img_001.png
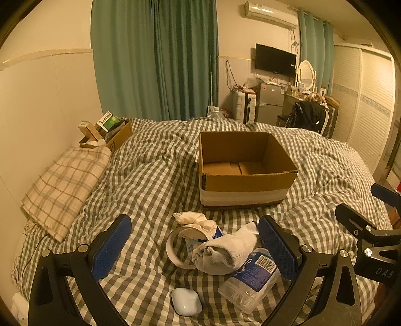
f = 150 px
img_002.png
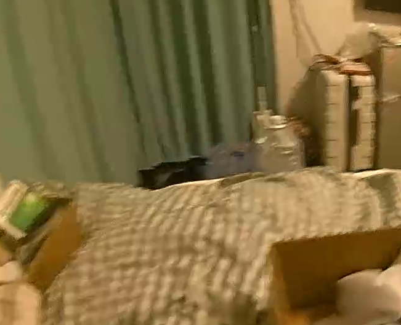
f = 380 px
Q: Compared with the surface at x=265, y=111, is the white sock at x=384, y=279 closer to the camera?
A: Yes.
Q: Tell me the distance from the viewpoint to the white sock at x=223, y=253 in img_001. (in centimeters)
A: 17.0
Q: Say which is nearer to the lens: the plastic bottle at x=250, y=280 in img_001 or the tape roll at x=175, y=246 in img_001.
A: plastic bottle
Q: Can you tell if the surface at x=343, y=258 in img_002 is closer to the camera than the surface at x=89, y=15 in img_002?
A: Yes.
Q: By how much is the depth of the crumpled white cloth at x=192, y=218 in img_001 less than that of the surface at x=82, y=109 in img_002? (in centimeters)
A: 132.9
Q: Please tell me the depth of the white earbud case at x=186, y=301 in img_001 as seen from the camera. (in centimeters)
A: 16.6
